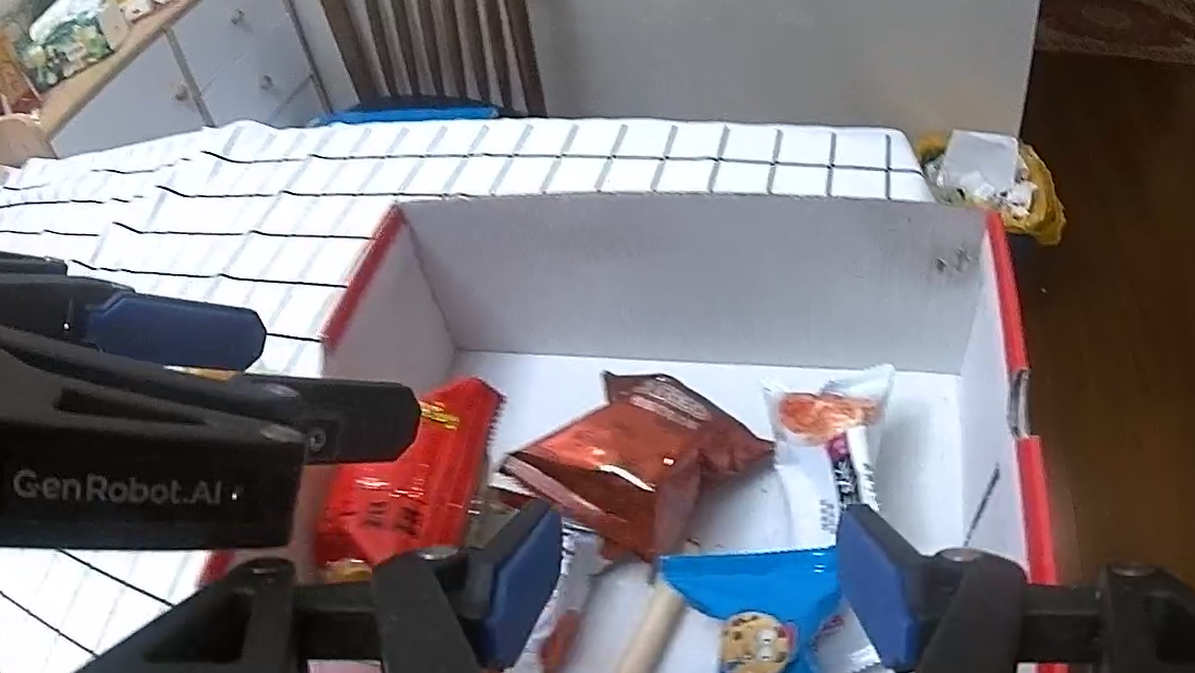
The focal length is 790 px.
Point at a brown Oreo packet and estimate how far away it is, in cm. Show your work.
Position in the image: (634, 463)
Edges: (574, 520), (701, 396)
Apparent size = √((701 - 574)² + (520 - 396)²) = 177 px
True size ≈ 7.2 cm
Distance from the camera = focal length × true size / apparent size = 790 × 7.2 / 177 = 32.1 cm
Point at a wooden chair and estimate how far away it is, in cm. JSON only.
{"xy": [424, 10], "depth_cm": 114.7}
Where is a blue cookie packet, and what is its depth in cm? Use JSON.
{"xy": [761, 632], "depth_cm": 25.1}
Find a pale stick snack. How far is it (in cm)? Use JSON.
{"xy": [650, 642], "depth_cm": 29.5}
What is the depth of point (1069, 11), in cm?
212.9
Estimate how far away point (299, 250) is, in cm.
49.8
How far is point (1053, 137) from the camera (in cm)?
171.7
